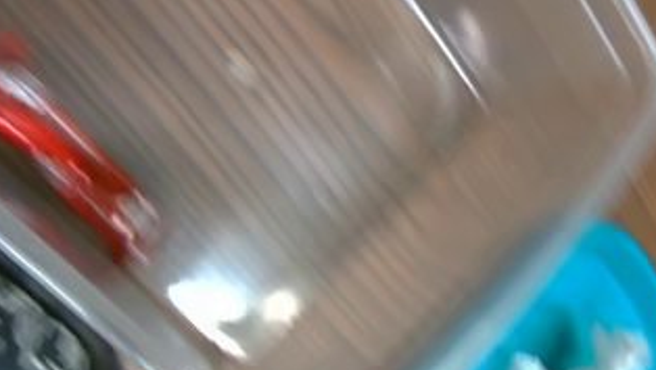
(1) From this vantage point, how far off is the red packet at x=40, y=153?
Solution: The red packet at x=40, y=153 sits about 9.3 inches away.
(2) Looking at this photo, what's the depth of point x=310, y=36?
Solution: The depth is 11.1 inches.
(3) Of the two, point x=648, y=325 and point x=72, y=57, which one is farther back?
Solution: It's point x=648, y=325.
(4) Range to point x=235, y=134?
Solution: Roughly 10.7 inches.
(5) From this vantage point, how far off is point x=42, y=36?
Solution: I'd say 9.8 inches.
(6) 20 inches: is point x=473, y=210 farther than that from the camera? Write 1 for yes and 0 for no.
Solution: 0
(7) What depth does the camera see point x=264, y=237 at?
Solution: I'd say 10.9 inches.
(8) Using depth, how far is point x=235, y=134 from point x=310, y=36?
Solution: Somewhere around 2.0 inches.
